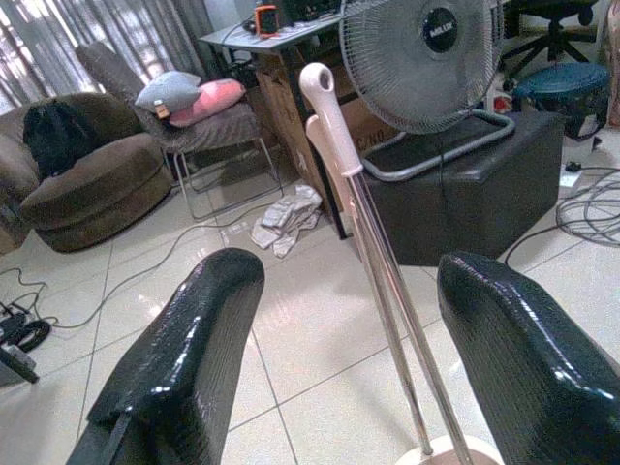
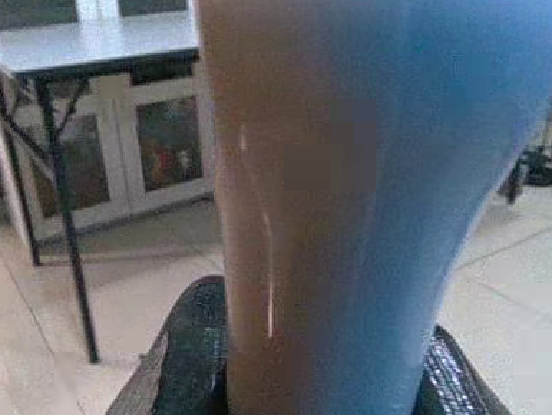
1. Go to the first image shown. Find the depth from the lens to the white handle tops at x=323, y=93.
Around 35.5 cm
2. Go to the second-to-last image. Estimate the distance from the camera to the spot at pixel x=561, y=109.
Around 120.7 cm
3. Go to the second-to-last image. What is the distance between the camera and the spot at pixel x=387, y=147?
Around 116.5 cm
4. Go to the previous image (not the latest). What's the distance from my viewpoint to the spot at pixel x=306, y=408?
Around 94.1 cm
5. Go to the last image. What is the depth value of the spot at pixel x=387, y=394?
Around 5.5 cm
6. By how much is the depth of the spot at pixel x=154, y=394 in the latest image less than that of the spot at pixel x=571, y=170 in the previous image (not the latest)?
120.4 cm
